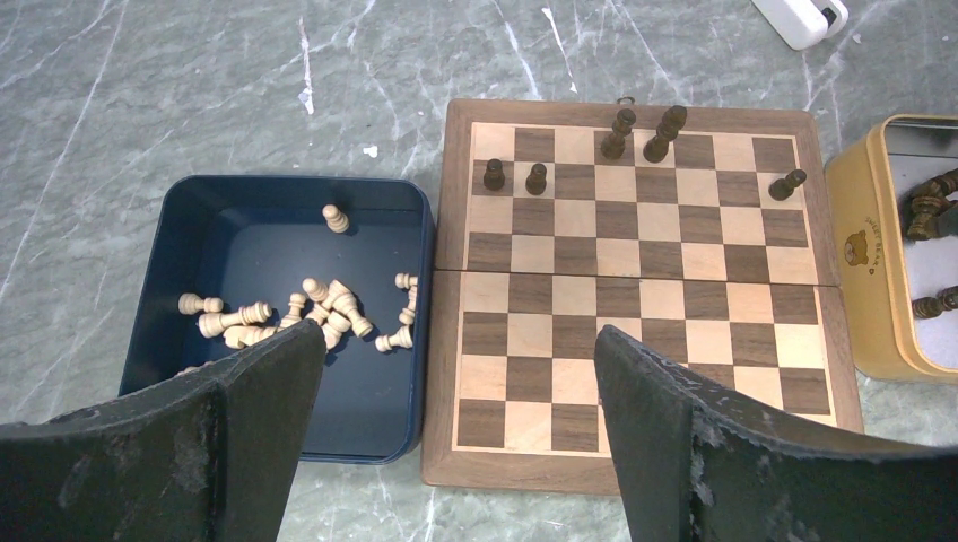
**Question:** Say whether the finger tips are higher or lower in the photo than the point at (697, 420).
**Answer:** higher

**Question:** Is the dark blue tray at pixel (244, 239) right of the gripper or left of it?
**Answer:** left

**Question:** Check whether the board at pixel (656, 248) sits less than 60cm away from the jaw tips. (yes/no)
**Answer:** yes

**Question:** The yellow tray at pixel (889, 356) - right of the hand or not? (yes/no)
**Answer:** yes

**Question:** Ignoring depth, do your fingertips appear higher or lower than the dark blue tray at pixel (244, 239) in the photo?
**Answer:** lower

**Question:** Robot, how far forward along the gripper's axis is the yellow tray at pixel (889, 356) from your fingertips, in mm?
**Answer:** 81

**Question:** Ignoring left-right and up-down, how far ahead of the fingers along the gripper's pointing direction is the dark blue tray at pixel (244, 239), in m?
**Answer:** 0.18

